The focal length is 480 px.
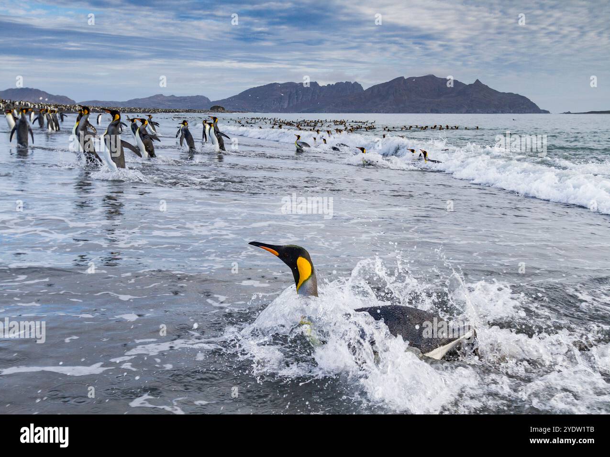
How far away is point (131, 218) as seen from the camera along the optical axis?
902 centimetres

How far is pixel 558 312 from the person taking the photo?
210 inches

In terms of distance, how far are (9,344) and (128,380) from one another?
1.25m

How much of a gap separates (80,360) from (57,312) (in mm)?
1126

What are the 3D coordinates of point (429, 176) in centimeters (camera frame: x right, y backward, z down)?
(516, -1971, -215)

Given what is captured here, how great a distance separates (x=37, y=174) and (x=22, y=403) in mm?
12578

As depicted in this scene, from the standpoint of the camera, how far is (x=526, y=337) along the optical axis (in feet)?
15.0

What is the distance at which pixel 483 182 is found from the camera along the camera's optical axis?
706 inches

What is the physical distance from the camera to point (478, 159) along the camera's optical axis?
21.3 m

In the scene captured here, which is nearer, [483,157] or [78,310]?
[78,310]

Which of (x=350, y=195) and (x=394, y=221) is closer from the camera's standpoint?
(x=394, y=221)

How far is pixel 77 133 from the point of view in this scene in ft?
59.5

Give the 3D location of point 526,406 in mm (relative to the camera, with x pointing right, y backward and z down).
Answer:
(1602, -3444, 1291)

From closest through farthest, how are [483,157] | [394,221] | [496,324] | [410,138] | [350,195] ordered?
[496,324]
[394,221]
[350,195]
[483,157]
[410,138]

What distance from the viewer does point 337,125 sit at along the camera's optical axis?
69729 millimetres

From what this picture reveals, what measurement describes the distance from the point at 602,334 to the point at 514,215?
23.1 ft

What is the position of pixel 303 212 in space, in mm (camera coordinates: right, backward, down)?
(-42, -10532, -355)

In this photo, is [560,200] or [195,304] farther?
[560,200]

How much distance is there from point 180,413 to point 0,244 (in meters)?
5.29

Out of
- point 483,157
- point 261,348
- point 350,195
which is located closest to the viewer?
point 261,348

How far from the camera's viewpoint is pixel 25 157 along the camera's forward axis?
58.7ft

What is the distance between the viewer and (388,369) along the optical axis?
379cm
